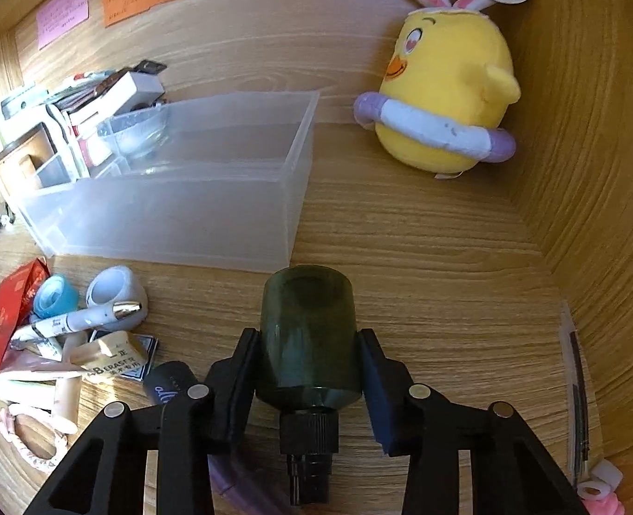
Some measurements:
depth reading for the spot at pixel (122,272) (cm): 15
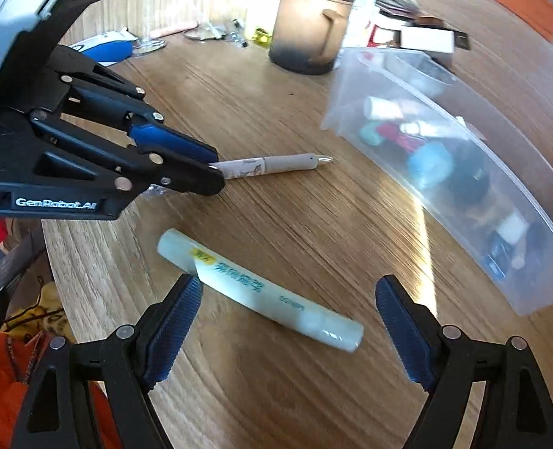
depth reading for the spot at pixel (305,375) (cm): 11
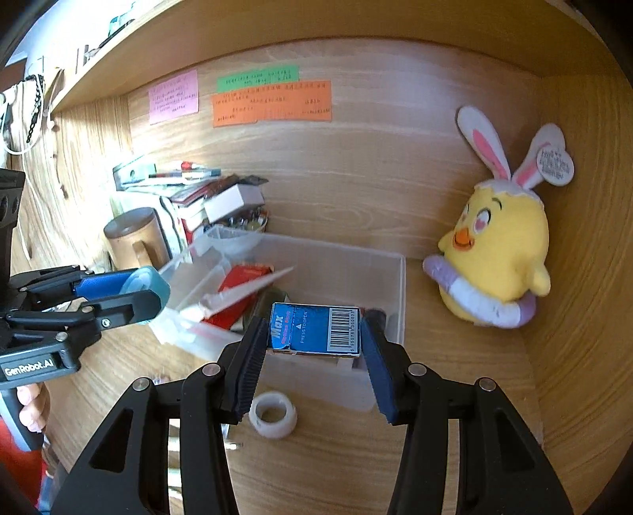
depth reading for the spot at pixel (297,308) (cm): 13
